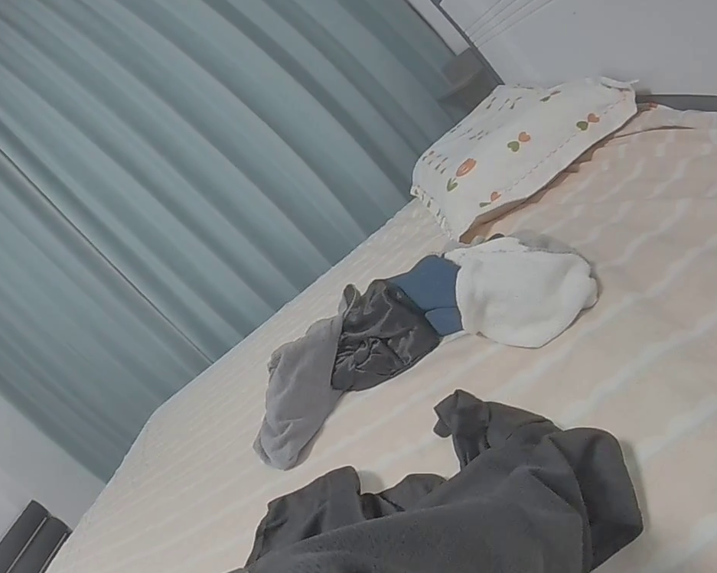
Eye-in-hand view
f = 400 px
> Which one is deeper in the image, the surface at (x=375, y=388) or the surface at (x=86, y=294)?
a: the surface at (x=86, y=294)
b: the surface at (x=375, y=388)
a
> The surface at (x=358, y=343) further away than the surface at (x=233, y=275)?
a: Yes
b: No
b
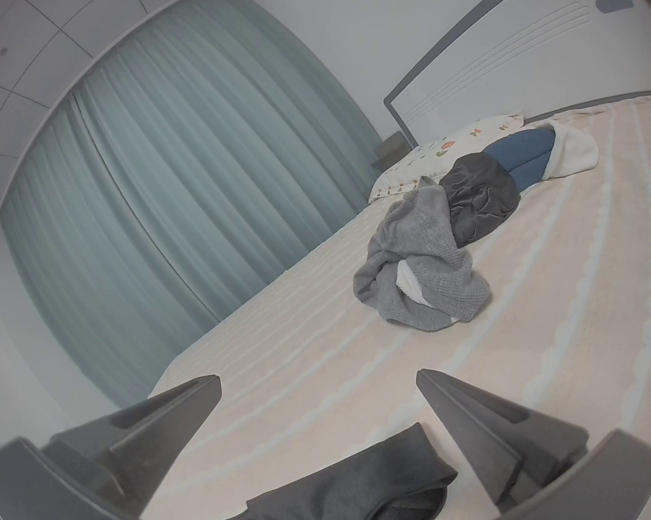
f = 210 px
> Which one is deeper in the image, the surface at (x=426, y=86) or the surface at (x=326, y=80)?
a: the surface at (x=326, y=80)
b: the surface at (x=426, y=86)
a
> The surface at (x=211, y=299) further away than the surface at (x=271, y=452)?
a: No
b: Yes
b
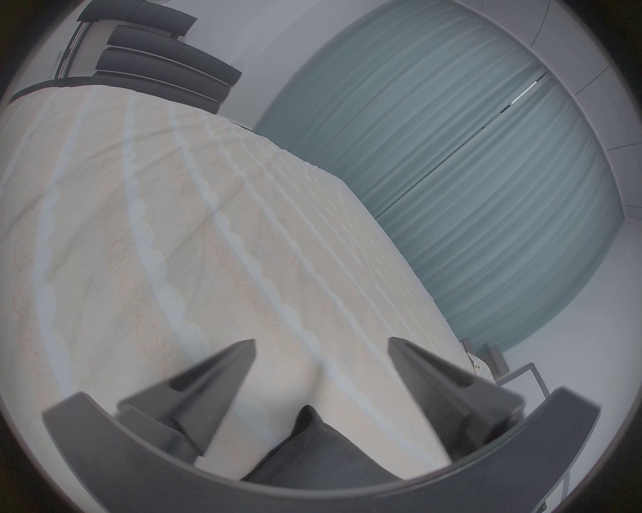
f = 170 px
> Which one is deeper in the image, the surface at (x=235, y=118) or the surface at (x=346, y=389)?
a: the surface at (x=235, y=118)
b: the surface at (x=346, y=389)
a
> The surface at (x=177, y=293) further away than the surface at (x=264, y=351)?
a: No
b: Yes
a
